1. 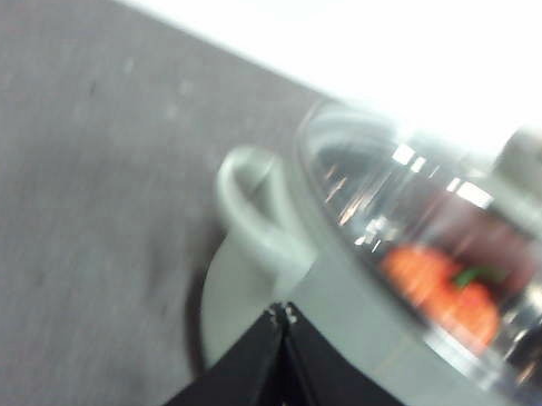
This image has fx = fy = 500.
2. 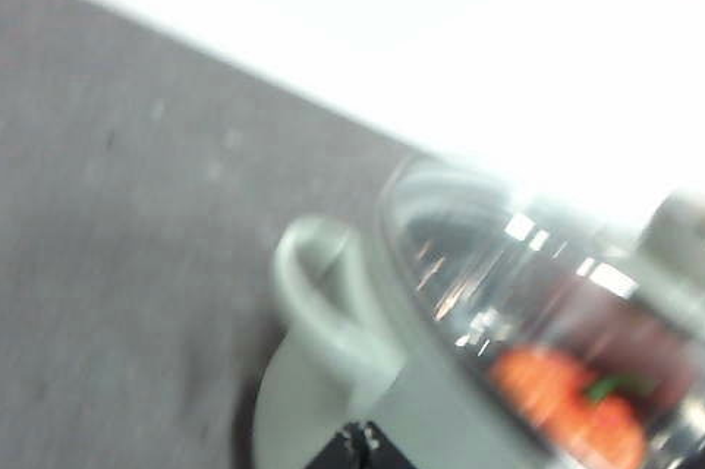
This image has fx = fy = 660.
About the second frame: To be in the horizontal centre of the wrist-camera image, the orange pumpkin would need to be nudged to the left.
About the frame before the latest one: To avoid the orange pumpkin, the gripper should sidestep left.
